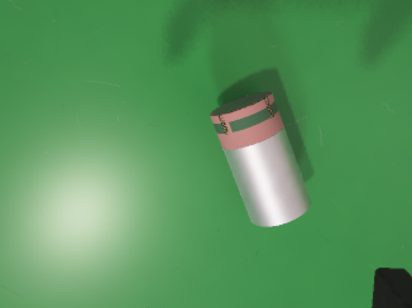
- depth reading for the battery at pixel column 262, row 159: 20.9 cm
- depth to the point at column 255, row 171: 21.1 cm
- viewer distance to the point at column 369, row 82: 23.4 cm
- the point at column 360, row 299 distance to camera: 26.6 cm
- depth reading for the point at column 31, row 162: 23.9 cm
